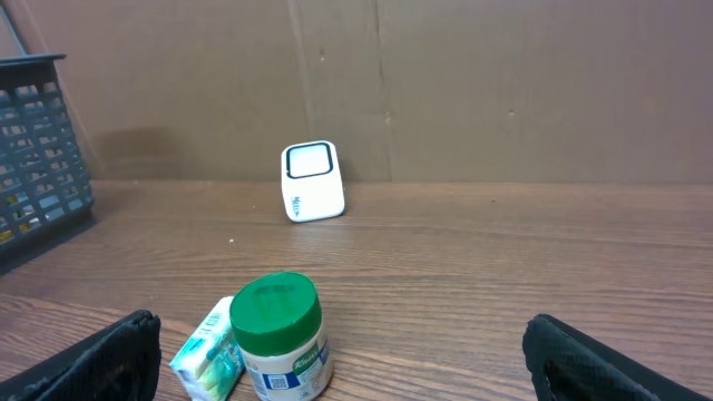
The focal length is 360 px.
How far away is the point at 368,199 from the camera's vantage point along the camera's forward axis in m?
0.600

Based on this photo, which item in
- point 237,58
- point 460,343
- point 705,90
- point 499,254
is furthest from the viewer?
point 237,58

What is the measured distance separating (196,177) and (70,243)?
0.909 ft

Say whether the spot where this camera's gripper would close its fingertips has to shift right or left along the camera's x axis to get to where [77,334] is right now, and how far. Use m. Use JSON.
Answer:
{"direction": "left", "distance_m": 0.296}

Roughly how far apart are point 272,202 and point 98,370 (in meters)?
0.576

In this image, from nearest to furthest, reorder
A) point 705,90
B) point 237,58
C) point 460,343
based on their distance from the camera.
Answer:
point 460,343, point 705,90, point 237,58

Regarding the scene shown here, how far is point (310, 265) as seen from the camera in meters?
0.449

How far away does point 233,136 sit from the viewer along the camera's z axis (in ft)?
2.390

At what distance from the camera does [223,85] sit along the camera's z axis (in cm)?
68.4

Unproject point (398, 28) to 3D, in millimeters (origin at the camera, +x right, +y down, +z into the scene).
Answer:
(68, -257, 543)

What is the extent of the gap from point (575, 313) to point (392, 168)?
38.0 centimetres

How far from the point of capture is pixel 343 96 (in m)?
0.617

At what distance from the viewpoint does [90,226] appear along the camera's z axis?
0.640 m

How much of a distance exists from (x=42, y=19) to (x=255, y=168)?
1.842ft

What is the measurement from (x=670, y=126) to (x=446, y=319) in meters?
0.430

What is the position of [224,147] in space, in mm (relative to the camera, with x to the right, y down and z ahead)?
(-267, -106, 749)

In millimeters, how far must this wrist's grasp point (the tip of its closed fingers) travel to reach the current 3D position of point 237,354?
249

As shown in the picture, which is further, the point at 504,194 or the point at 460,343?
the point at 504,194

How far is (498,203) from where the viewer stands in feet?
1.745

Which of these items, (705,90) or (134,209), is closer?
(705,90)

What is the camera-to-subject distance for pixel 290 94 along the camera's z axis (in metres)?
0.647

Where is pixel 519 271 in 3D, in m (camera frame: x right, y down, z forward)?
(0.180, 0.078, 0.389)

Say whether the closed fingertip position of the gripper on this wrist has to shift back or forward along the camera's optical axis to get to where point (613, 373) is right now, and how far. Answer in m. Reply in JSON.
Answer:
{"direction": "back", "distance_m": 0.030}

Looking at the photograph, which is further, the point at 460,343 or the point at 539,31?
the point at 539,31

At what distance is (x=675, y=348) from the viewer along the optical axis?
283 millimetres

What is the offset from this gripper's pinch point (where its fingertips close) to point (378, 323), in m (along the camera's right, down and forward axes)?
(0.024, 0.085, 0.252)

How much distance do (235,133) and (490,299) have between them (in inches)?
22.52
